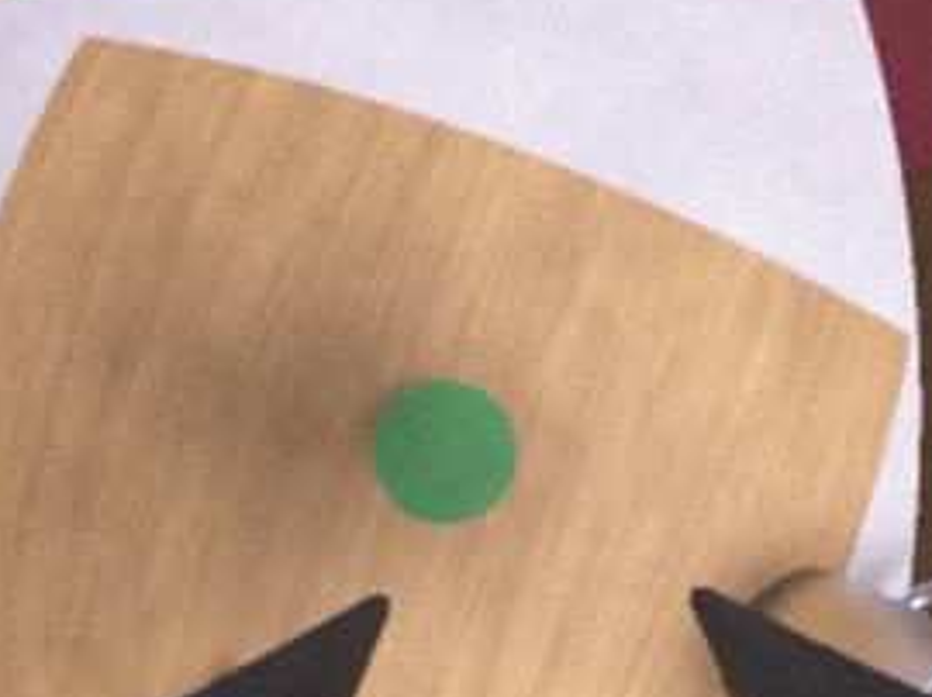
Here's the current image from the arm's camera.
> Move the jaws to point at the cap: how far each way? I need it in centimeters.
left 3.1 cm / up 2.3 cm
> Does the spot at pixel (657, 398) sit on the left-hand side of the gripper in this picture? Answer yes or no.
no
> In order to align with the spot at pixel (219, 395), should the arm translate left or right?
left
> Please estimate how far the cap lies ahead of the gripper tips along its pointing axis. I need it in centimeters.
6.8 cm
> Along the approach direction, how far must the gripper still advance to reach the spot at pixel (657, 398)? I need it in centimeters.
9.6 cm
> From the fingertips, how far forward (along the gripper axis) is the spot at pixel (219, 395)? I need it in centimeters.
7.3 cm
